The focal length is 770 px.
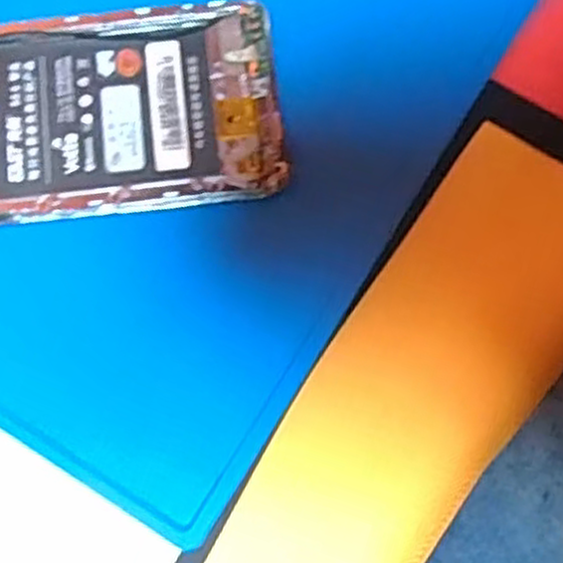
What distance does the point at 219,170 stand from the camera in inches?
9.80

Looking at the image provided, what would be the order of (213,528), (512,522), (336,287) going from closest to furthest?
(213,528) < (336,287) < (512,522)

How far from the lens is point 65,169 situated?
0.25m

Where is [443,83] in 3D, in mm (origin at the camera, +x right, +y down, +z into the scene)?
(55, -68, 267)

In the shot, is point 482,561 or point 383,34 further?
point 482,561

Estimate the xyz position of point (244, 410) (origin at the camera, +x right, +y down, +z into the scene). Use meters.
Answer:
(-0.012, 0.040, 0.240)

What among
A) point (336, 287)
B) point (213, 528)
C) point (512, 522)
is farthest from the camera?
point (512, 522)

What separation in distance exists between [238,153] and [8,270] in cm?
8.3

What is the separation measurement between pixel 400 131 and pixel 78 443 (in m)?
0.14

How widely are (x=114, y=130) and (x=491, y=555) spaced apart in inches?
10.68

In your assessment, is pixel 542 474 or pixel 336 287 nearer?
pixel 336 287

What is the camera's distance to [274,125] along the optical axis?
10.04 inches

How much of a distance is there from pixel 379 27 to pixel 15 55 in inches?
4.90

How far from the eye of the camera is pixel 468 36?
0.27 m

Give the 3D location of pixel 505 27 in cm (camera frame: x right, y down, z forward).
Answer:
(7.9, -9.0, 27.8)

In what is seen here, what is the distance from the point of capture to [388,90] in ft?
0.87

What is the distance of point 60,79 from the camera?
0.839 ft

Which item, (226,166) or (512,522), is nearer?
(226,166)

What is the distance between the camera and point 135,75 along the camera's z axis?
0.26m

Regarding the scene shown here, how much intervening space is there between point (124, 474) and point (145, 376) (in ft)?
0.10

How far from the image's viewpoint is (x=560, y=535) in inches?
14.65

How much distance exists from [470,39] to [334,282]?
0.10 meters

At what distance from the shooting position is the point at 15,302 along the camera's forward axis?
24.3cm
